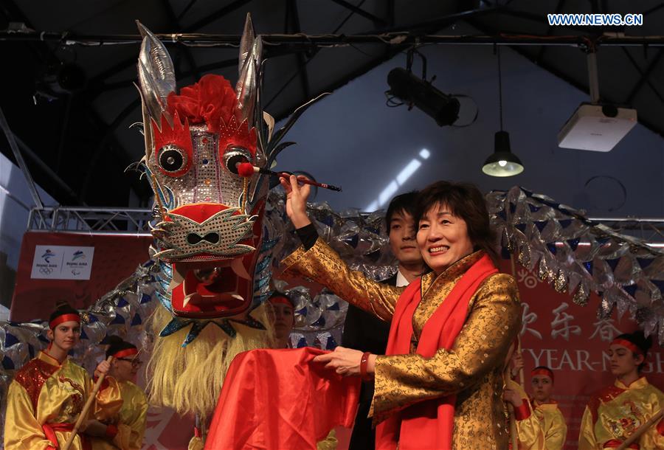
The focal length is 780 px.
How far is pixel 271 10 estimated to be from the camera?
7.02 m

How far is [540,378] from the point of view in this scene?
5121 millimetres

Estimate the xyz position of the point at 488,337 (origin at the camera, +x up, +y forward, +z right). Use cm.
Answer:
(-25, 177, 35)

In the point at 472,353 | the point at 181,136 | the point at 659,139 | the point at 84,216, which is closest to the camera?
the point at 472,353

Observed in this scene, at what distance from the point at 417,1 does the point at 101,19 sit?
3.46m

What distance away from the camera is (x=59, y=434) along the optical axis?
13.0 ft

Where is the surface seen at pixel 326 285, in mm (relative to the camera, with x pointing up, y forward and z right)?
(-187, 2406, -17)

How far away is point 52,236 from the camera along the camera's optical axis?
5.71 m

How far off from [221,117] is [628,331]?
403 cm

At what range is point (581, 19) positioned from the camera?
18.0 ft

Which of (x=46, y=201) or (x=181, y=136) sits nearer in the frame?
(x=181, y=136)

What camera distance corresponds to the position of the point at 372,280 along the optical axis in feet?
8.02

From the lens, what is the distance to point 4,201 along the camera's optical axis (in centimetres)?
578

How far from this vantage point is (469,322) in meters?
1.82

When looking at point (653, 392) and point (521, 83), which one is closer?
point (653, 392)

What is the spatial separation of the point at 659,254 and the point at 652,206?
5.60m

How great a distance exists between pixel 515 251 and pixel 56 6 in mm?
4169

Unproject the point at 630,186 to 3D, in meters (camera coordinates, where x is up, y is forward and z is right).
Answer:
(0.41, 8.22, 3.13)

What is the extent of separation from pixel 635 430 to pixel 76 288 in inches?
152

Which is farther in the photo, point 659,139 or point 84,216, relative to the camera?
point 659,139

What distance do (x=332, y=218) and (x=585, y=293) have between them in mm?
1053

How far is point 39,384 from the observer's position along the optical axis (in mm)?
3969

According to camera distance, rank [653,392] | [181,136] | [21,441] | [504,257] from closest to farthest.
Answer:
[181,136] < [504,257] < [21,441] < [653,392]
